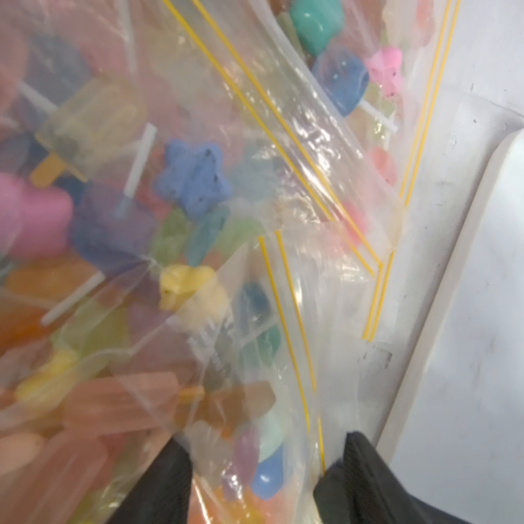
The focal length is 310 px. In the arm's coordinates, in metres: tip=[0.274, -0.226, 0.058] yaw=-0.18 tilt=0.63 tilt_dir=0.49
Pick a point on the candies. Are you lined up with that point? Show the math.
Candies: at (193, 180)
Spot straight below the gripper: (242, 413)
Gap right in the picture ≈ -0.018 m
Gap up in the picture ≈ 0.077 m
Picture right, in the arm's axes = (cos(yaw), sin(yaw)) = (cos(-0.18), sin(-0.18)) = (0.984, -0.179)
Picture up, in the arm's axes = (-sin(yaw), cos(yaw)) = (0.179, 0.984)
Move = gap right · picture right + gap up · picture up = -0.018 · (0.984, -0.179) + 0.077 · (0.179, 0.984) = (-0.004, 0.079) m
Target = tip + move = (0.274, -0.226) + (-0.004, 0.079) = (0.270, -0.147) m
Distance to move = √((-0.004)² + 0.079²) = 0.079 m
Lined up (within 0.02 m)? 0.079 ≥ 0.02, so no
